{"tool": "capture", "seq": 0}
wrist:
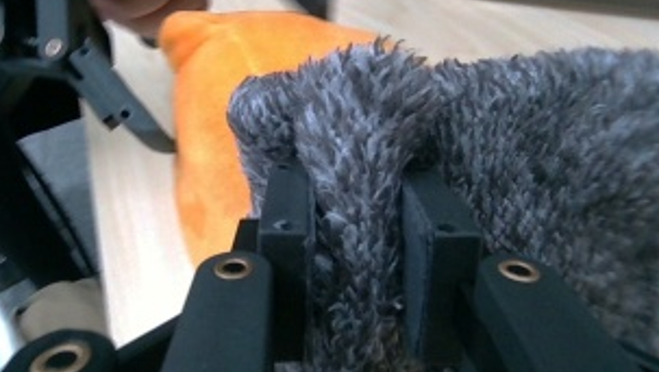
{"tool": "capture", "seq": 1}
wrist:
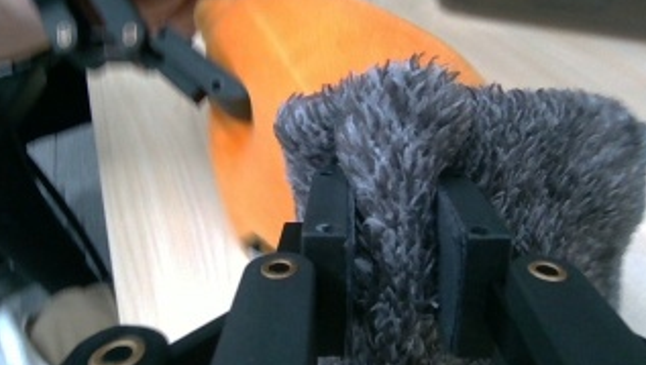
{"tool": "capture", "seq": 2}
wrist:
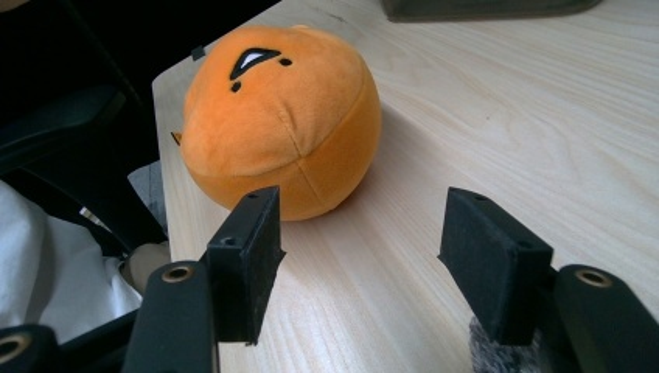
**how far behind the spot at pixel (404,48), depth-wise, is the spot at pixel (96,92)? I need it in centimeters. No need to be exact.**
Something like 8 cm.

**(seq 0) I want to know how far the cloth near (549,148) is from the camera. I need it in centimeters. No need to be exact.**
Maybe 10 cm.

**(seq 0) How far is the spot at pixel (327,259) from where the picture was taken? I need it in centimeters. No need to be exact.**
It's 8 cm away.

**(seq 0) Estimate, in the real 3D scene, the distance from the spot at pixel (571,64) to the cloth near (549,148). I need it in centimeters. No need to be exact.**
Around 2 cm, point to point.

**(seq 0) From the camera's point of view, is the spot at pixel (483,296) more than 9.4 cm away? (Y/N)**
N

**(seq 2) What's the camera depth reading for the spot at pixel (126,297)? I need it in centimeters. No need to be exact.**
It's 32 cm away.

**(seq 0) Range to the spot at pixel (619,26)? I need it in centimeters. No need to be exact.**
28 cm, roughly.

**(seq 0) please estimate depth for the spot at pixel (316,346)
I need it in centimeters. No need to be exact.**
That's 8 cm.

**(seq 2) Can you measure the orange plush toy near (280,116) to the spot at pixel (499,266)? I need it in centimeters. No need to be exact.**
Around 11 cm, point to point.

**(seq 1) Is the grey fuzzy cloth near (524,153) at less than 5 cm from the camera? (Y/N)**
N

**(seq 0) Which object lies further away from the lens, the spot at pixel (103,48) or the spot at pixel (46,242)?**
I'd go with the spot at pixel (46,242).

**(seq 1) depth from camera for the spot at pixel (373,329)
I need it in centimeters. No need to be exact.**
I'd estimate 8 cm.

